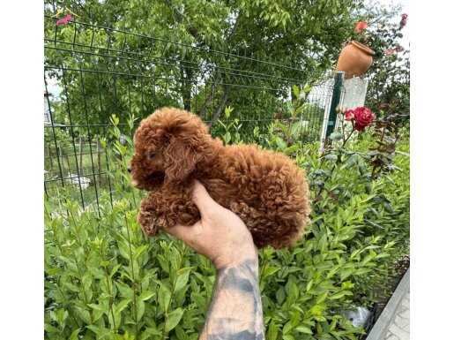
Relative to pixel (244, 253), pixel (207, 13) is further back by 295.7 cm.
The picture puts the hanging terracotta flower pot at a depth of 359.6 cm.
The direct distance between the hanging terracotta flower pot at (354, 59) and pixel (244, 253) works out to 302.1 cm.
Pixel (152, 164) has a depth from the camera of 83.5 cm.
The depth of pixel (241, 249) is 84.9 cm.
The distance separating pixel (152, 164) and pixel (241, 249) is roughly 20.4 cm.
